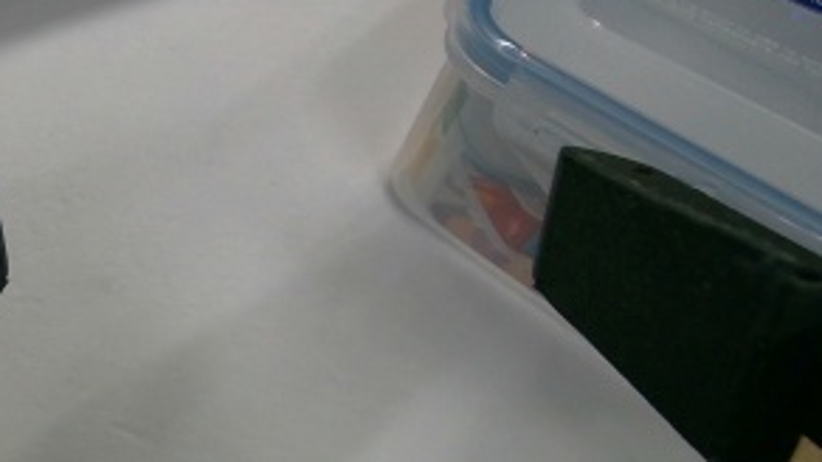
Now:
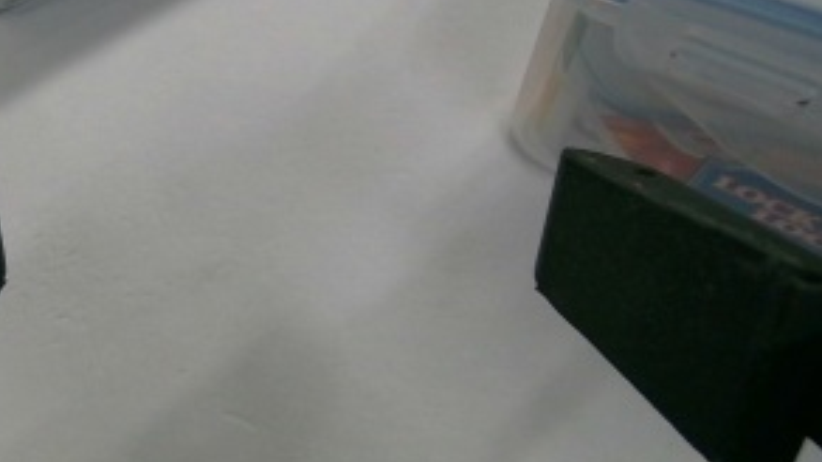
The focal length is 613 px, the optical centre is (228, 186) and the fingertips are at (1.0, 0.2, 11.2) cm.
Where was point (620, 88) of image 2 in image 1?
[489, 154]
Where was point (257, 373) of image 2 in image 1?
[145, 386]
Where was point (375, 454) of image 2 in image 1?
out of view
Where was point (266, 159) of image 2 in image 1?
[166, 179]
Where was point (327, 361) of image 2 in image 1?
[214, 378]
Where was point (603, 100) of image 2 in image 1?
[473, 162]
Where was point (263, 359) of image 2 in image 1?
[152, 373]
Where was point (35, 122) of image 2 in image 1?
out of view
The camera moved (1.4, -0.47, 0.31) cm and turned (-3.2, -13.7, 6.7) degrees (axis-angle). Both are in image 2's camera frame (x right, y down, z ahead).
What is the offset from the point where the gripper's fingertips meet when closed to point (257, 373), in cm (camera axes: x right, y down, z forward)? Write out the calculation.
In image 1: (145, 386)
Lens distortion: small
With the camera's turn undone = (145, 386) rotated by (3.2, 13.7, -6.7) degrees = (314, 348)
Parallax in x = 314 - 257 = 57 px
Pixels from centre = 314 - 228 = 86 px
Depth = (focal length · move right - pixels from centre · move ahead) / parallax = (613 · 1.4 - 86 · 0.31) / 57 = (858.2 - 26.66) / 57 = 831.54 / 57 = 14.6 cm
Right of the camera = (x - centre x) · depth / focal length = (257 - 228) · 14.6 / 613 = 0.7 cm
Down from the camera = (y - centre y) · depth / focal length = (373 - 186) · 14.6 / 613 = 4.5 cm
Offset = (right, down, depth) - fingertips = (0.7, 4.5, 14.6) - (1.0, 0.2, 11.2) = (-0.3, 4.3, 3.4) cm
Would the fingertips close on that exact spot? no
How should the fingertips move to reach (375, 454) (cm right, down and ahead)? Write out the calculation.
In image 1: out of view, so can't triangulate
Depth ≈ 13.0 cm
Right of the camera = (x - centre x) · depth / focal length = (375 - 228) · 13.0 / 613 = 3.1 cm
Down from the camera = (y - centre y) · depth / focal length = (454 - 186) · 13.0 / 613 = 5.7 cm
Offset = (right, down, depth) - fingertips = (3.1, 5.7, 13.0) - (1.0, 0.2, 11.2) = (2.1, 5.5, 1.8) cm
Would the fingertips close on that exact spot? no
